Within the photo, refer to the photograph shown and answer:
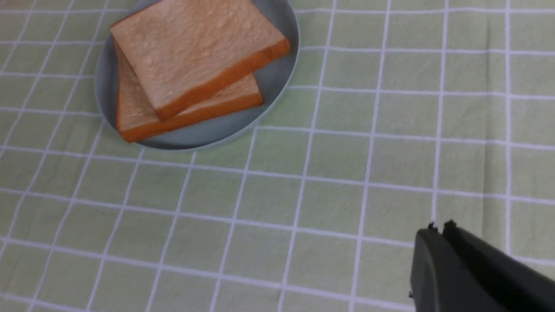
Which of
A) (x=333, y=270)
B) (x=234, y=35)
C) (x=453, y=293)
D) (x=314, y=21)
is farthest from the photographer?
(x=314, y=21)

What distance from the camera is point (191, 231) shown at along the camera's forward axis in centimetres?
30.4

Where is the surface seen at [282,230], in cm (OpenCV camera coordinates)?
(-0.2, 5.0, 29.1)

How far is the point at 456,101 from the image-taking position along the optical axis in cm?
30.4

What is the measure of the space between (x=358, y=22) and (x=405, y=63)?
0.197 feet

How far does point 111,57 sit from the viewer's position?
36.8cm

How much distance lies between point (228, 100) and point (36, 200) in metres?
0.190

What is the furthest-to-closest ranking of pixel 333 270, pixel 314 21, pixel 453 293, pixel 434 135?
pixel 314 21
pixel 434 135
pixel 333 270
pixel 453 293

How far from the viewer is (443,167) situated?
11.30 inches

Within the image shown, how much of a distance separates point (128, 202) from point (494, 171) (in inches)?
11.03

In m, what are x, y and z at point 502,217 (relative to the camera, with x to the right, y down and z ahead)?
(0.146, 0.037, 0.267)

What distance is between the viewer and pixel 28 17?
44.0 cm

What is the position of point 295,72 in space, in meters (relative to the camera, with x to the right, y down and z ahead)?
(0.009, -0.079, 0.343)

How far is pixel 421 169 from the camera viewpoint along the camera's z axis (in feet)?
0.950

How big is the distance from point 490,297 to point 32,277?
1.120 ft

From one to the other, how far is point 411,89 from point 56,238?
312mm

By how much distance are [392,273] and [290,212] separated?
0.083 metres

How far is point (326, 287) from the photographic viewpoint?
270 mm

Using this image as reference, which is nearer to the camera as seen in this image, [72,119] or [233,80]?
[233,80]

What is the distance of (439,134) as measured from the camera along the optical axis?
29.7cm

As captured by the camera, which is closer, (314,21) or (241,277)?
(241,277)

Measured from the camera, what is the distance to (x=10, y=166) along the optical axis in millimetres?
360

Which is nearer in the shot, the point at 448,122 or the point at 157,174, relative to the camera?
the point at 448,122
